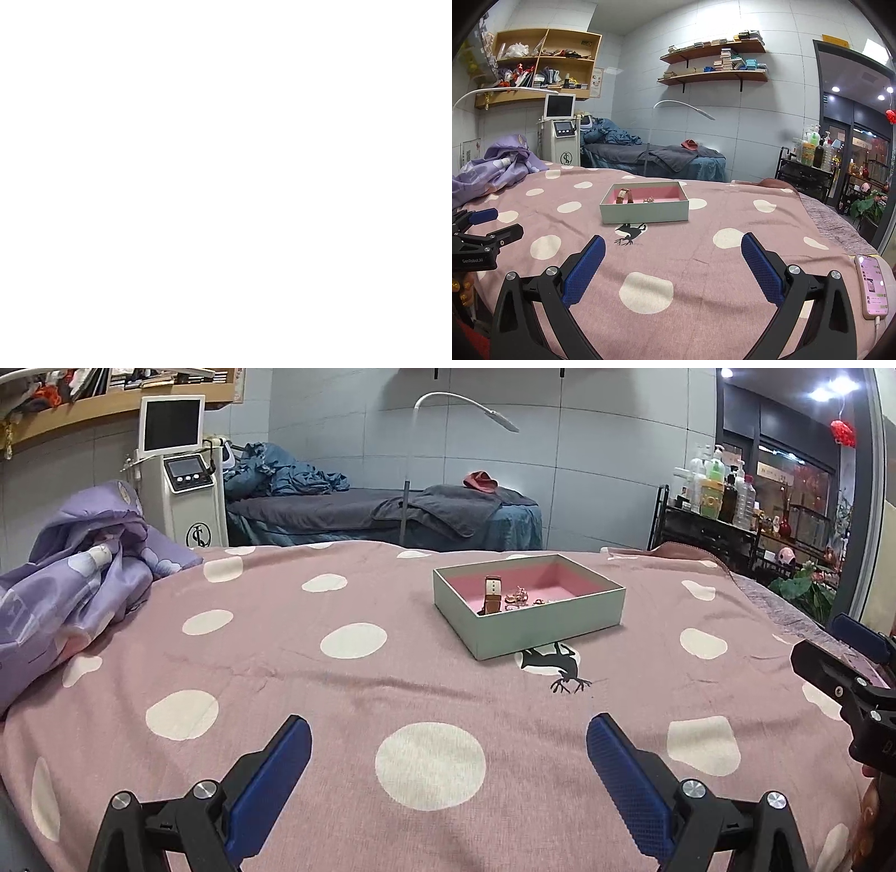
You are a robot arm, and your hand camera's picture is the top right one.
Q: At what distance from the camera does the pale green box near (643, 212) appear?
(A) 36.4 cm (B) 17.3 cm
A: (A)
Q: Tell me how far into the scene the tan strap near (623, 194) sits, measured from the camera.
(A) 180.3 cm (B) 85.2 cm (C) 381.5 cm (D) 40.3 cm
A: (D)
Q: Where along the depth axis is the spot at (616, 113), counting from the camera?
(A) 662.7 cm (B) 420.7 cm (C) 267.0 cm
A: (C)
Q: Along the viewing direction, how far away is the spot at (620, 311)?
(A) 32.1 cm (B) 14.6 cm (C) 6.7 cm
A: (B)
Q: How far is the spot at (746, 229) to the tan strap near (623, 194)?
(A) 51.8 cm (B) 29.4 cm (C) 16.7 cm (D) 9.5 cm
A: (B)
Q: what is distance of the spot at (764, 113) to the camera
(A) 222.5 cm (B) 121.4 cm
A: (B)
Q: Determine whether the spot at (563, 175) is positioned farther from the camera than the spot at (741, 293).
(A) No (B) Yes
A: (B)
